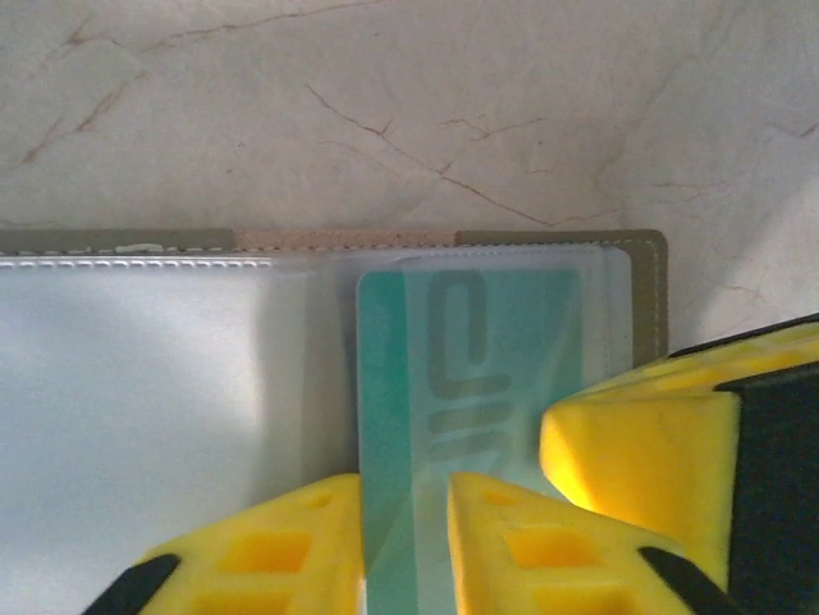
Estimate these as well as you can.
the teal credit card distance to camera: 95 millimetres.
up-down alignment to the teal credit card, tool frame: Up by 23 millimetres.
